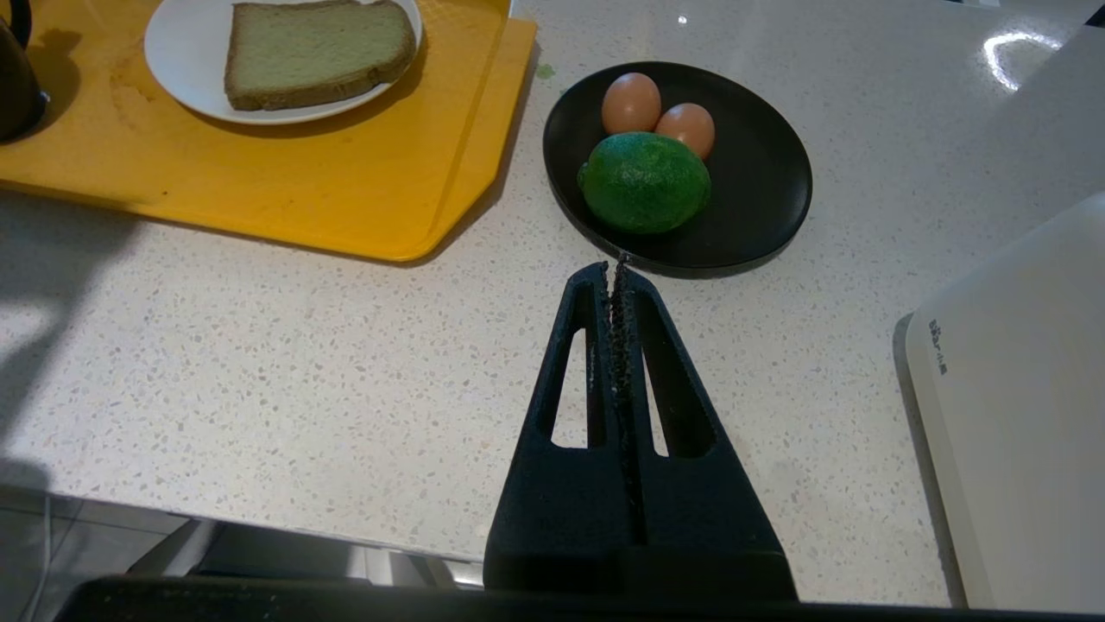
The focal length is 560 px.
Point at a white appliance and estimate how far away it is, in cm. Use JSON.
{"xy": [1018, 397], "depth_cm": 26.9}
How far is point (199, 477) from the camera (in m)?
0.295
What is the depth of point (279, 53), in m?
0.410
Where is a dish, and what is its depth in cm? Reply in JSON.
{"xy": [767, 172], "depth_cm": 42.3}
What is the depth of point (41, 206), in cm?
36.1
